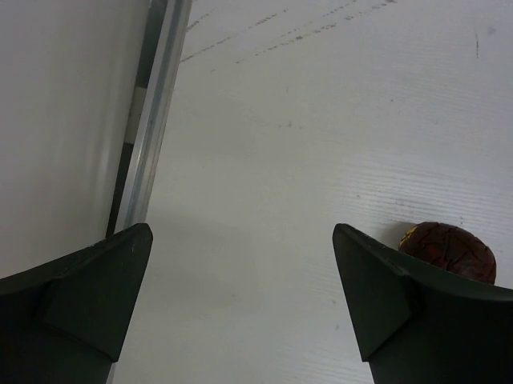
- Does the maroon fruit @ x=444, y=246 lie left or right of the jaws?
- right
- From the tips of the fingers, how far forward along the approach axis is the maroon fruit @ x=444, y=246, in mm?
- 44 mm
